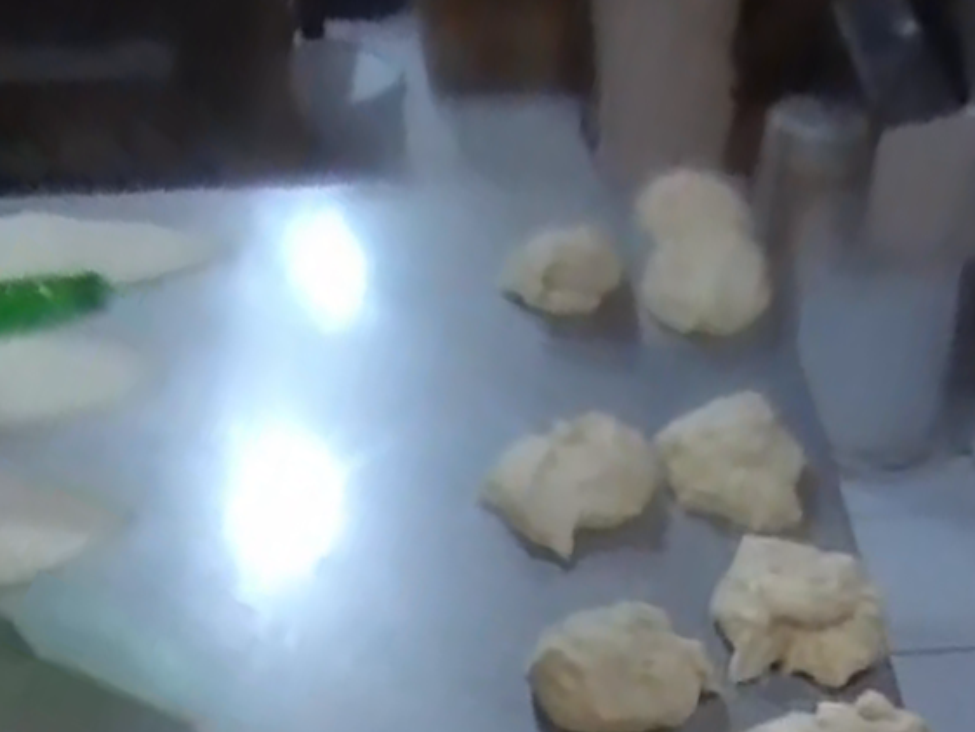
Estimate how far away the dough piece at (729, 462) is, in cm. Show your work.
Opposite edges: (659, 456), (805, 456)
True span: about 10.6 cm
Span in pixels = 805 - 659 = 146 px
Focal length: about 1380 px
Depth = focal length * true span / span in pixels = 1380 * 10.6 / 146 = 100.2 cm
